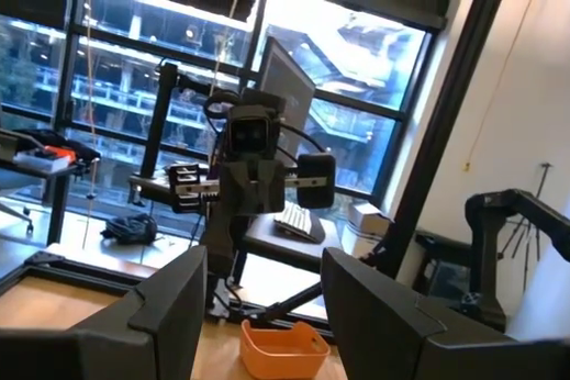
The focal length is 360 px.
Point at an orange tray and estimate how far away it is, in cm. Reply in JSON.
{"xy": [279, 364], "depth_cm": 59.7}
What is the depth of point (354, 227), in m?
3.500
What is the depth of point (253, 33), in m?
3.385
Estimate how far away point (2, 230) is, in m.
2.855
